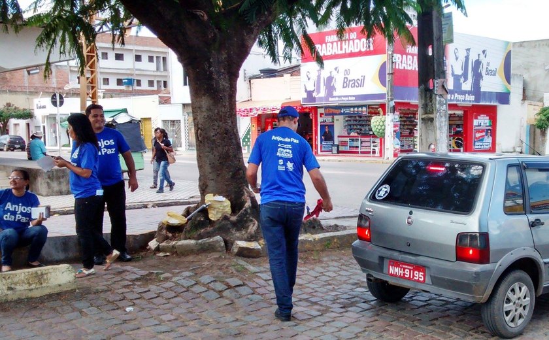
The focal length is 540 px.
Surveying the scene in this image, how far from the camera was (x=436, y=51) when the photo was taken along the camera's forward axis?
8141 mm

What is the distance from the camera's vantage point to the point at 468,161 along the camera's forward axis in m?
4.68

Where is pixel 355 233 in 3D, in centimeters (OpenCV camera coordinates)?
(114, 90, 753)

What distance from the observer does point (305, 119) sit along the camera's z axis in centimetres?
3341

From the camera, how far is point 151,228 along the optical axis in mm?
8461

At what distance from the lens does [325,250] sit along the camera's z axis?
7219 mm

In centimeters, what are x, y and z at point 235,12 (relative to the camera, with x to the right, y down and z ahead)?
(-48, -192, 655)

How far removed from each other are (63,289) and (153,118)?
3810 centimetres

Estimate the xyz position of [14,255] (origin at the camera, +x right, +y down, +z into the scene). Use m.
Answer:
(-2.85, 0.93, 5.86)

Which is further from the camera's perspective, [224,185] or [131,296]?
[224,185]

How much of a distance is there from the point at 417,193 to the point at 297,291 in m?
1.71

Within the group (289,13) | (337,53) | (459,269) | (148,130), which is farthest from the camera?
(148,130)

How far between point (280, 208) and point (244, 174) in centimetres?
241

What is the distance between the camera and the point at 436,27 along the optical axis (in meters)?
8.01

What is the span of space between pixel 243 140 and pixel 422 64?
28.0 metres

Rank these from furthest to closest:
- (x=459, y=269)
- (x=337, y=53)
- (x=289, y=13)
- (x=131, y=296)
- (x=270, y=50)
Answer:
1. (x=337, y=53)
2. (x=270, y=50)
3. (x=289, y=13)
4. (x=131, y=296)
5. (x=459, y=269)

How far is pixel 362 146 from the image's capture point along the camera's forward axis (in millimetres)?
30188

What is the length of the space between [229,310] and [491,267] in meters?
2.32

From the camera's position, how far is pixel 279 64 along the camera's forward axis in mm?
8031

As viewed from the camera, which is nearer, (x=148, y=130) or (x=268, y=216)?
(x=268, y=216)

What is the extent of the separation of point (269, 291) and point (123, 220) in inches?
81.9

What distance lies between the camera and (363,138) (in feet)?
98.5

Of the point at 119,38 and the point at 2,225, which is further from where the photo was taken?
the point at 119,38
